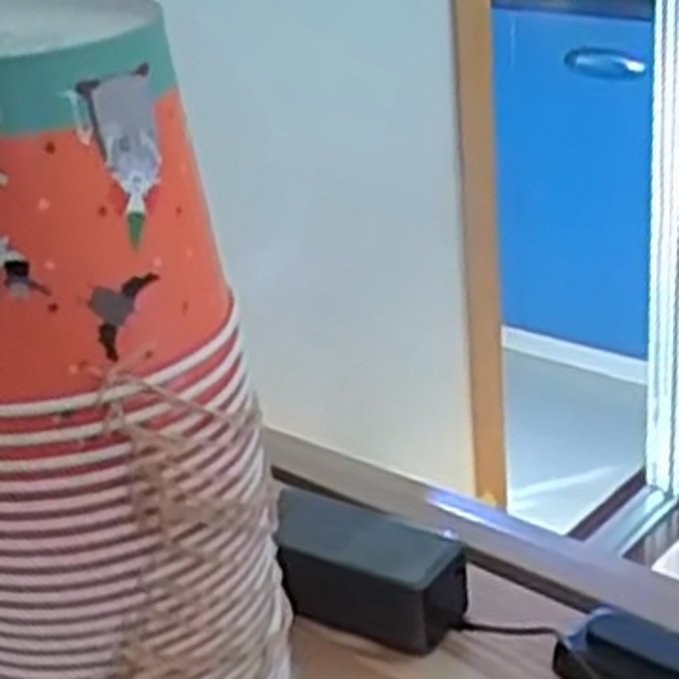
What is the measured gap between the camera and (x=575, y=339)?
2697 mm

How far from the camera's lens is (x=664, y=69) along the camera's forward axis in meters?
2.287

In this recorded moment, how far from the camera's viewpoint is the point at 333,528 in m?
0.752

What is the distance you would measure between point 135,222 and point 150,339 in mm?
48

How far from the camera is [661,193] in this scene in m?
2.418

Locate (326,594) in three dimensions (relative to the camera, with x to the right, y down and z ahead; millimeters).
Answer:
(-7, 141, 719)

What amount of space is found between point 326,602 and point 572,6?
1.802 metres

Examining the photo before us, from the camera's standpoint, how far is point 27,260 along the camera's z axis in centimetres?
50.0

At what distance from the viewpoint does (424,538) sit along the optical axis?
2.487ft

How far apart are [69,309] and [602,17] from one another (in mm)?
1954

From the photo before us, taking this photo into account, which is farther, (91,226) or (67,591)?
(67,591)

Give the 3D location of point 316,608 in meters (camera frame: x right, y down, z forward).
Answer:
(-0.013, 0.151, 0.734)

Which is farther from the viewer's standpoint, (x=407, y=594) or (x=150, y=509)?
(x=407, y=594)

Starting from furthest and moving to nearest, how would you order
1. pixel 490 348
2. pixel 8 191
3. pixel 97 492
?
pixel 490 348
pixel 97 492
pixel 8 191

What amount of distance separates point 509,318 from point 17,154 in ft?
7.421

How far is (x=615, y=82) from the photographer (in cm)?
238.7

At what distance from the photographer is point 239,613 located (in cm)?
59.8

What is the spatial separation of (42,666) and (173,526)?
0.094 meters

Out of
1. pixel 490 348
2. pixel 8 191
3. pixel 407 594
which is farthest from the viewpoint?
pixel 490 348

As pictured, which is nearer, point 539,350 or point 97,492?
point 97,492

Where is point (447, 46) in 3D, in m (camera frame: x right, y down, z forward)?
(0.133, -0.361, 1.606)

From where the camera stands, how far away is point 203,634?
58.2 centimetres

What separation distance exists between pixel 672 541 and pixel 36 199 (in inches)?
69.67
